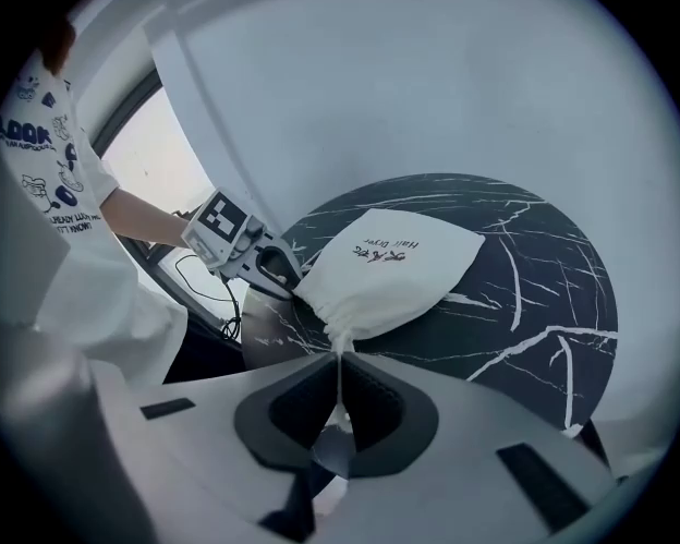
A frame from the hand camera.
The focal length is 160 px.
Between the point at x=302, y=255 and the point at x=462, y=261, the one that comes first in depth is the point at x=462, y=261.
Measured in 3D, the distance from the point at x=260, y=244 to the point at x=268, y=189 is 434 mm.
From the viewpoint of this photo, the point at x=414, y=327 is 179 mm away.
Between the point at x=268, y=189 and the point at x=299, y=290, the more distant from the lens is the point at x=268, y=189.
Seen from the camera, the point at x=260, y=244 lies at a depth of 249 mm.
